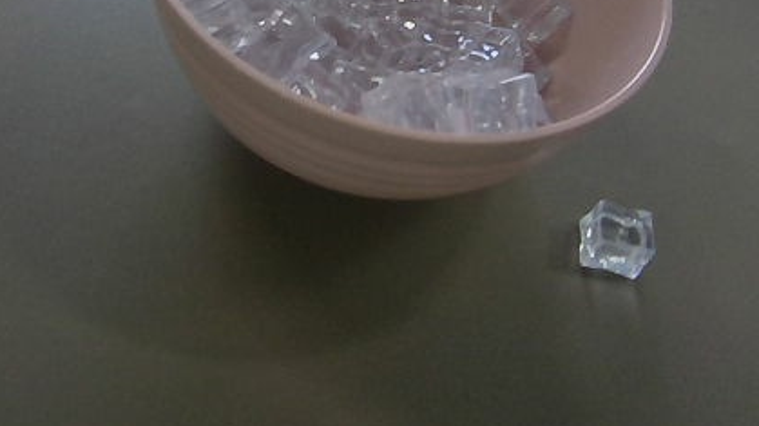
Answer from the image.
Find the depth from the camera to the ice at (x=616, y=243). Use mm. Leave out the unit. 350
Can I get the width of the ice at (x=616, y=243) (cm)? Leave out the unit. 3.1
